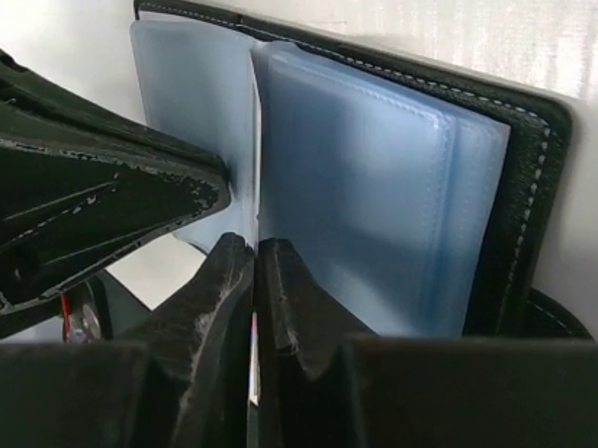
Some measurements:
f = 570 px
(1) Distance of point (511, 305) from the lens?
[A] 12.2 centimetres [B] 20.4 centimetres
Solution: A
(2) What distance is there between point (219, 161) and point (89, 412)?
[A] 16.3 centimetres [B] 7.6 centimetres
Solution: A
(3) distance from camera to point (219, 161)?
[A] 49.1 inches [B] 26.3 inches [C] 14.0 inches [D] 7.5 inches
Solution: D
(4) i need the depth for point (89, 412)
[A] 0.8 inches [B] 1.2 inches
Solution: B
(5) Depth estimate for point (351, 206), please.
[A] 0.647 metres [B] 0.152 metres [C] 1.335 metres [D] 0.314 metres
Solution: B
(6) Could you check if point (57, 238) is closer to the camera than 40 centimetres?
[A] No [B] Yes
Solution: B
